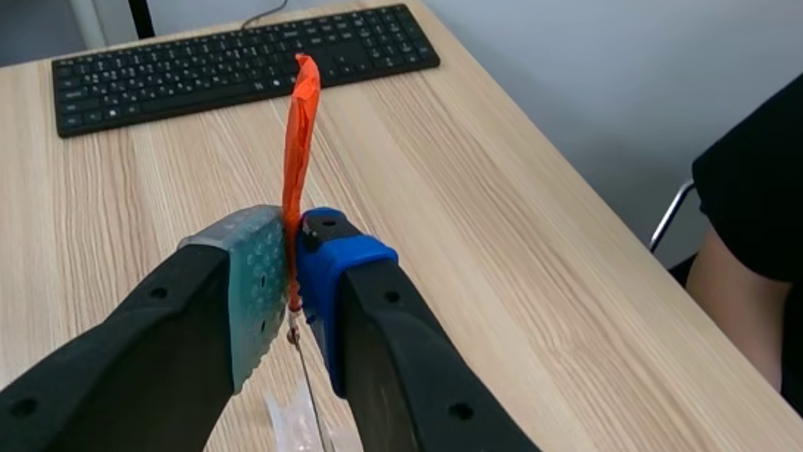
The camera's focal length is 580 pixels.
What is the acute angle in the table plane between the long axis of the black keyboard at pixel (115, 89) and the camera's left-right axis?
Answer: About 22°
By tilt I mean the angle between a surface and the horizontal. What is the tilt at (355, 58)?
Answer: About 3°
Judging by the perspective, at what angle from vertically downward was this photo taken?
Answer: About 39°
